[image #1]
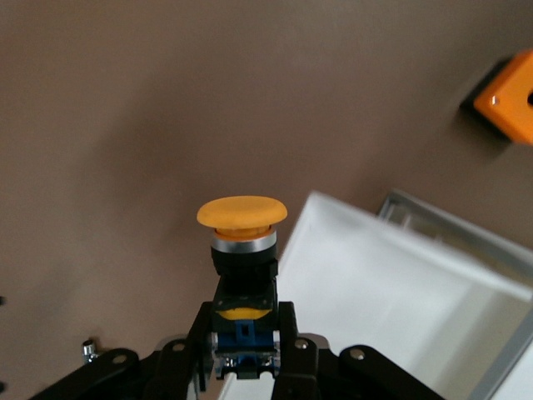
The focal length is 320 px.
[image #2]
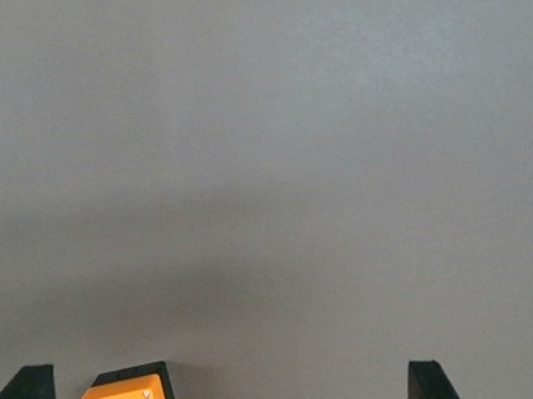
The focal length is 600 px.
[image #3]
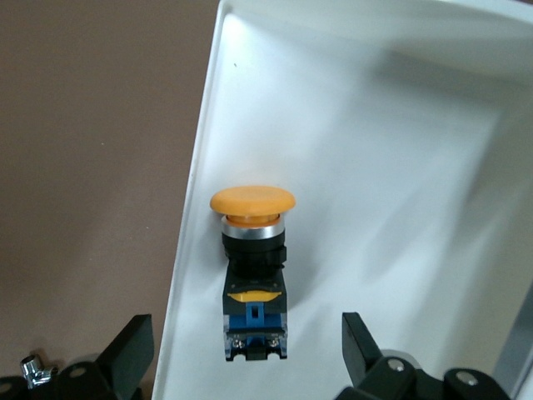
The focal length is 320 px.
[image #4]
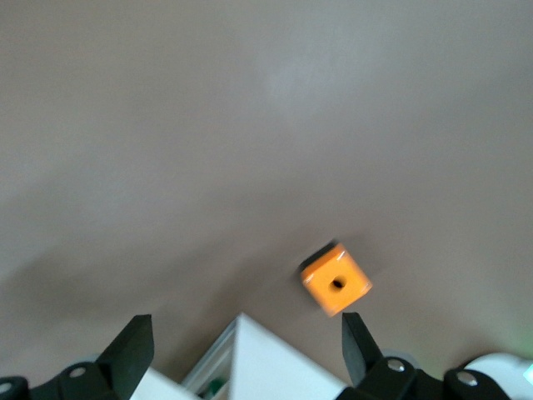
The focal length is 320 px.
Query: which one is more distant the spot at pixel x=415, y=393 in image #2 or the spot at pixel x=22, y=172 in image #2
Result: the spot at pixel x=22, y=172 in image #2
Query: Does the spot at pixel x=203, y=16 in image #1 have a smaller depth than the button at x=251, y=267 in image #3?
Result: no
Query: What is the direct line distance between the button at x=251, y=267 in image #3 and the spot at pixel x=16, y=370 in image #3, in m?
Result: roughly 0.463 m
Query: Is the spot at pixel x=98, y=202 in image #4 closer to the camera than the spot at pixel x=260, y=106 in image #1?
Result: no
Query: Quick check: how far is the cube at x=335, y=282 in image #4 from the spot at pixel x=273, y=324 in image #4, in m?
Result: roughly 0.148 m
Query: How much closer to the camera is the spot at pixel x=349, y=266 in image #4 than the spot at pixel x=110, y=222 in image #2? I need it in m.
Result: 0.105 m
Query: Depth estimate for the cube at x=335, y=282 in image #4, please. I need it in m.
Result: roughly 0.507 m
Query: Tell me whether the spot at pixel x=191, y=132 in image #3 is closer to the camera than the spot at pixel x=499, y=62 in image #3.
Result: no
